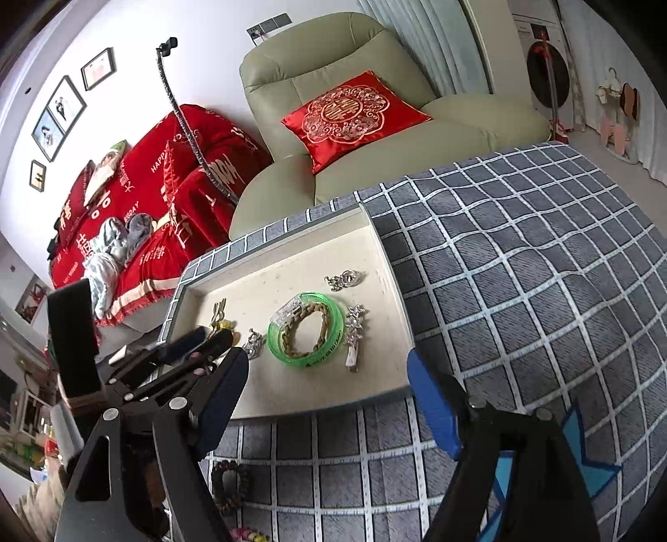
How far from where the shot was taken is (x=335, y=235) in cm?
30.9

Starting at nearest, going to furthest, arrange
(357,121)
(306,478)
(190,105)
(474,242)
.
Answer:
1. (306,478)
2. (474,242)
3. (357,121)
4. (190,105)

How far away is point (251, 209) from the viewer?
0.644 m

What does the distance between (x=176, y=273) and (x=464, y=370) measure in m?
1.051

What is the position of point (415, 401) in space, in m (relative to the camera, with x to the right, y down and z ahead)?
(0.065, 0.085, 0.165)

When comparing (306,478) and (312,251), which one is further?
(312,251)

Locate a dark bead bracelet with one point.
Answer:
(229,484)

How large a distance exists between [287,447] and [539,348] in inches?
8.49

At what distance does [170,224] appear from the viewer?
103.9 cm

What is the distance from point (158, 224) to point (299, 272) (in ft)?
4.502

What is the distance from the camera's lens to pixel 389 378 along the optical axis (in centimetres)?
18.4

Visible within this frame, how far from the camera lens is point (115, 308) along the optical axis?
101.4cm

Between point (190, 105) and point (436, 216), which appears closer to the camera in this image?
point (436, 216)

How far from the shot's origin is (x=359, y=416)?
176mm

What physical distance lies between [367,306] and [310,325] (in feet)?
0.186

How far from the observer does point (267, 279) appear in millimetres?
318

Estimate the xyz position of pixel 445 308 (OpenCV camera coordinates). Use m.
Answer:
(0.099, 0.020, 0.199)

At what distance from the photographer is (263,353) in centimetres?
24.8
